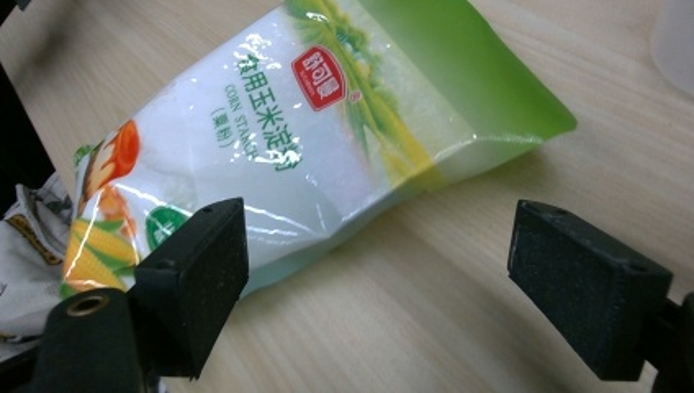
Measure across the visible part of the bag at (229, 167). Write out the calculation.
True size ~ 19.2 cm
Edge pixels: (68, 251), (493, 31)
Size in the image = sqrt((493 - 68)**2 + (251 - 31)**2) = 479 px
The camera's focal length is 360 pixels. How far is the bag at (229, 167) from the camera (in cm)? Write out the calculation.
Depth = focal length * true size / size in the image = 360 * 19.2 / 479 = 14.4 cm
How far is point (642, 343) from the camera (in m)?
0.064
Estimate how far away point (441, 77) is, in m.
0.125
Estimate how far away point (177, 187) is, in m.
0.143
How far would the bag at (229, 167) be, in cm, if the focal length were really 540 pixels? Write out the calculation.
Depth = focal length * true size / size in the image = 540 * 19.2 / 479 = 21.6 cm
